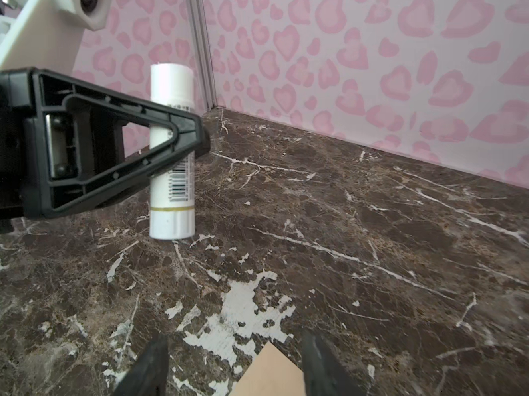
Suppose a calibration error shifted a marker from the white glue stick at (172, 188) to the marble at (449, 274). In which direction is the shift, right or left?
Right

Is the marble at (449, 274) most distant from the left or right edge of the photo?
Left

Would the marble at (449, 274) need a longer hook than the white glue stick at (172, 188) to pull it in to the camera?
Yes

